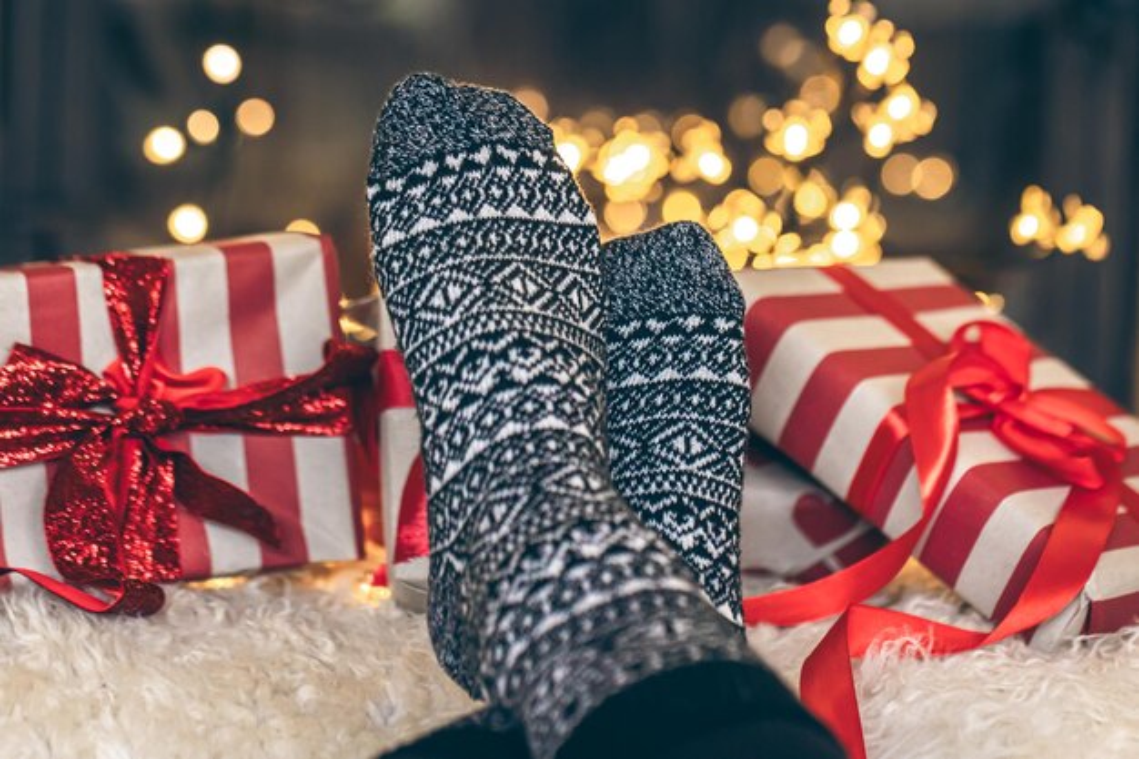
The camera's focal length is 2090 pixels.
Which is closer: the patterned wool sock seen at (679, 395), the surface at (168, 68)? The patterned wool sock seen at (679, 395), by the look of it.
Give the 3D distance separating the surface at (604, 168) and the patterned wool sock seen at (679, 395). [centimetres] Just about 45.7 centimetres.
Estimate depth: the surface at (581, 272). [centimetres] About 115.0 centimetres.
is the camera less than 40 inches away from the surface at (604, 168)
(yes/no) No.
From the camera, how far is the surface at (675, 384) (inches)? Roughly 46.2 inches.
